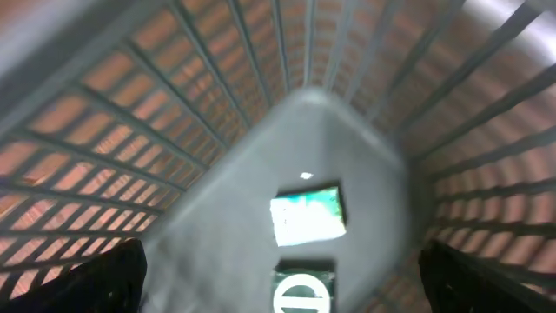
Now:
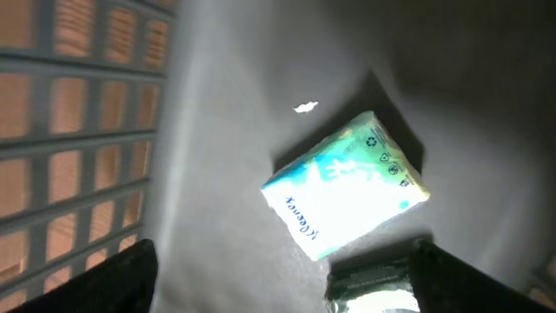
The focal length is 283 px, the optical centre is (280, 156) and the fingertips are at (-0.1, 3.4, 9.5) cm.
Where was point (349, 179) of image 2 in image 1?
[316, 208]
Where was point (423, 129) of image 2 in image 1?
[352, 204]
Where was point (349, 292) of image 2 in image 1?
[289, 270]
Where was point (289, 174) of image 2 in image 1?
[291, 196]
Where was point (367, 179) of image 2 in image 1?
[325, 213]
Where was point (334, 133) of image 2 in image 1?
[316, 190]
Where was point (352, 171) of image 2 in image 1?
[320, 207]
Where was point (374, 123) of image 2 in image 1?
[336, 192]
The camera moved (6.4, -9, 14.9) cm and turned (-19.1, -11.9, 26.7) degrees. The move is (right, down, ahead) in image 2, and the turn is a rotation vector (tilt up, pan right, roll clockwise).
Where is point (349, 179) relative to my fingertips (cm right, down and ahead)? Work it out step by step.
Same point in image 1: (316, 208)
Lens distortion: small
Corrected for the turn = (316, 208) rotated by (19.1, 11.9, -26.7) degrees = (376, 79)
Parallax in y = 79 − 179 = -100 px
Pixels from centre = 79 − 156 = -77 px
Depth = (focal length × move down − pixels from centre × move ahead) / parallax = (283 × (-9) − (-77) × 14.9) / (-100) = (-2547 − (-1147.3)) / (-100) = -1399.7 / (-100) = 14.0 cm
Right of the camera = (x − centre x) × depth / focal length = (349 − 280) × 14.0 / 283 = 3.4 cm
Down from the camera = (y − centre y) × depth / focal length = (179 − 156) × 14.0 / 283 = 1.1 cm
Offset = (right, down, depth) − fingertips = (3.4, 1.1, 14.0) − (-0.1, 3.4, 9.5) = (3.5, -2.3, 4.5) cm
Would the fingertips close on that exact spot? no
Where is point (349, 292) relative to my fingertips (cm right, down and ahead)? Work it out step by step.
Same point in image 1: (289, 270)
Lens distortion: small
Corrected for the turn = (289, 270) rotated by (19.1, 11.9, -26.7) degrees = (373, 147)
Parallax in y = 147 − 292 = -145 px
Pixels from centre = 147 − 156 = -9 px
Depth = (focal length × move down − pixels from centre × move ahead) / parallax = (283 × (-9) − (-9) × 14.9) / (-145) = (-2547 − (-134.1)) / (-145) = -2412.9 / (-145) = 16.6 cm
Right of the camera = (x − centre x) × depth / focal length = (349 − 280) × 16.6 / 283 = 4.0 cm
Down from the camera = (y − centre y) × depth / focal length = (292 − 156) × 16.6 / 283 = 8.0 cm
Offset = (right, down, depth) − fingertips = (4.0, 8.0, 16.6) − (-0.1, 3.4, 9.5) = (4.1, 4.6, 7.1) cm
Would the fingertips close on that exact spot? no
